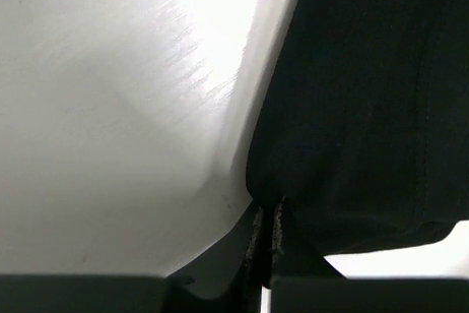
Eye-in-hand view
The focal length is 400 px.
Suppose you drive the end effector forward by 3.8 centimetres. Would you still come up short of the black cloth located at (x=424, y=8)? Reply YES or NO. YES
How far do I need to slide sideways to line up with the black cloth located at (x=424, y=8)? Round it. 0.06 metres to the right, roughly.
